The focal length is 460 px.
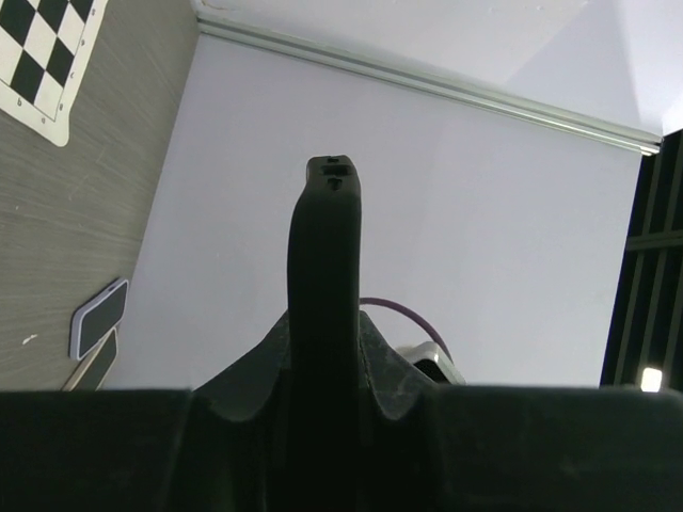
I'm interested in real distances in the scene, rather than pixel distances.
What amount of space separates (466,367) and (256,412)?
891mm

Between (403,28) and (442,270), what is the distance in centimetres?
44.0

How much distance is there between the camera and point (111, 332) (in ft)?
2.416

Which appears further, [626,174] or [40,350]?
[626,174]

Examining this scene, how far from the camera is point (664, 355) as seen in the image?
240.7cm

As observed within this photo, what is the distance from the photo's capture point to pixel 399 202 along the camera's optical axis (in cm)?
89.9

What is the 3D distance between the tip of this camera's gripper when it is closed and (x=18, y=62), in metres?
0.412

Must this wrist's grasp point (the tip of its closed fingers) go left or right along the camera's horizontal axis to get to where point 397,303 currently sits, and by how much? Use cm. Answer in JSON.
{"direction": "right", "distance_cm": 11.2}

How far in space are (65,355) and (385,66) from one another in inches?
28.86

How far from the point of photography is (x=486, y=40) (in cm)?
75.5

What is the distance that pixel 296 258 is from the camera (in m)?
0.086

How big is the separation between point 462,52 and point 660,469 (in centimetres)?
87.9

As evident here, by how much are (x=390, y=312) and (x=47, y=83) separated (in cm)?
64.6

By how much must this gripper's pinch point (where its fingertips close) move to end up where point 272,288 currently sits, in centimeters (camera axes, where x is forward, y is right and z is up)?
(71.2, -12.3, -4.2)

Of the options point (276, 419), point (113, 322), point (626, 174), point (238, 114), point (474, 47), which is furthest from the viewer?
point (626, 174)

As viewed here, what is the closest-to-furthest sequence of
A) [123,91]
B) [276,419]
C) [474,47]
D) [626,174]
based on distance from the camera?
[276,419] < [123,91] < [474,47] < [626,174]

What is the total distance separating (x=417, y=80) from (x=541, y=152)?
293 mm

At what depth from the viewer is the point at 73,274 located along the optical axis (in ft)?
1.914

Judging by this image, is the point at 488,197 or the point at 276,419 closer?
the point at 276,419

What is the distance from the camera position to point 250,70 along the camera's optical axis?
2.877ft

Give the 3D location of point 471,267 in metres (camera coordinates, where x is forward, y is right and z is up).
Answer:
(0.911, 0.255, -0.022)

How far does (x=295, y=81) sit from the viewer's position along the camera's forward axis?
34.91 inches

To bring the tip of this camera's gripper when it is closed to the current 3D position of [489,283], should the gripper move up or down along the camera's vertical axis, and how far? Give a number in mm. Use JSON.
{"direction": "down", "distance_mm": 35}

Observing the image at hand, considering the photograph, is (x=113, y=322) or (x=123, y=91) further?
(x=113, y=322)

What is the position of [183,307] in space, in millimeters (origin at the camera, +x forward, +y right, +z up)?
(839, -291, -95)

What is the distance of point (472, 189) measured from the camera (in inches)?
36.19

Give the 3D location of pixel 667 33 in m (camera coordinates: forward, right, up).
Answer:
(0.657, 0.462, 0.315)
